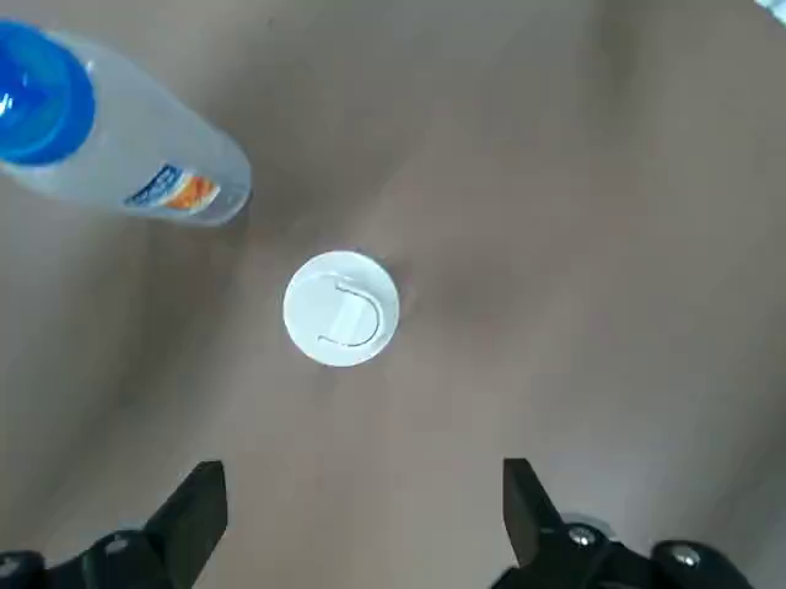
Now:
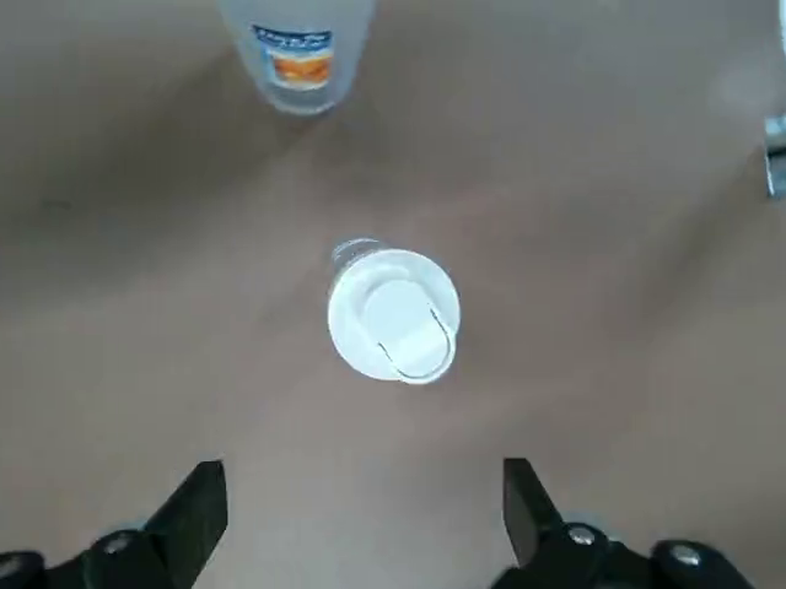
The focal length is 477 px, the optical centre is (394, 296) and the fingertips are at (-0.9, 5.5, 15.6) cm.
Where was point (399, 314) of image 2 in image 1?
[319, 305]
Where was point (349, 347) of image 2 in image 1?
[309, 348]
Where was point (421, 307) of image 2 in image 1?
[333, 290]
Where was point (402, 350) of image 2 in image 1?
[338, 331]
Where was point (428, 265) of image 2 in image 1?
[333, 257]
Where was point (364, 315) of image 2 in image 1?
[295, 321]
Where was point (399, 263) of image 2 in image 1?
[313, 270]
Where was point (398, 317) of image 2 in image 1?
[319, 307]
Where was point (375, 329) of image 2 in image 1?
[309, 327]
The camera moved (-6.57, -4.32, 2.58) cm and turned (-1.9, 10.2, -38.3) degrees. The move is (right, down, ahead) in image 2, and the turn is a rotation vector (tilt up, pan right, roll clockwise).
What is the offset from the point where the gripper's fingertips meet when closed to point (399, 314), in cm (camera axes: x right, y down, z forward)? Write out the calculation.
Same point in image 1: (319, 305)
Lens distortion: small
With the camera's turn undone = (319, 305) rotated by (1.9, -10.2, 38.3) degrees = (251, 212)
Disparity in x = 251 - 399 = -148 px
Pixels from centre = 251 - 394 = -143 px
Depth = (focal length * move right - pixels from centre * move ahead) / disparity = (477 * (-6.57) - (-143) * 2.58) / (-148) = (-3133.89 - (-368.94)) / (-148) = -2764.95 / (-148) = 18.7 cm
Right of the camera = (x - centre x) * depth / focal length = (399 - 394) * 18.7 / 477 = 0.2 cm
Down from the camera = (y - centre y) * depth / focal length = (314 - 296) * 18.7 / 477 = 0.7 cm
Offset = (right, down, depth) - fingertips = (0.2, 0.7, 18.7) - (-0.9, 5.5, 15.6) = (1.1, -4.8, 3.1) cm
Between the fingers? no
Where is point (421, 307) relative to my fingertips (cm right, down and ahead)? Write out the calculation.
Same point in image 1: (333, 290)
Lens distortion: small
With the camera's turn undone = (333, 290) rotated by (1.9, -10.2, 38.3) degrees = (273, 209)
Disparity in x = 273 - 421 = -148 px
Pixels from centre = 273 - 394 = -121 px
Depth = (focal length * move right - pixels from centre * move ahead) / disparity = (477 * (-6.57) - (-121) * 2.58) / (-148) = (-3133.89 - (-312.18)) / (-148) = -2821.71 / (-148) = 19.1 cm
Right of the camera = (x - centre x) * depth / focal length = (421 - 394) * 19.1 / 477 = 1.1 cm
Down from the camera = (y - centre y) * depth / focal length = (307 - 296) * 19.1 / 477 = 0.4 cm
Offset = (right, down, depth) - fingertips = (1.1, 0.4, 19.1) - (-0.9, 5.5, 15.6) = (2.0, -5.1, 3.5) cm
Between the fingers? no
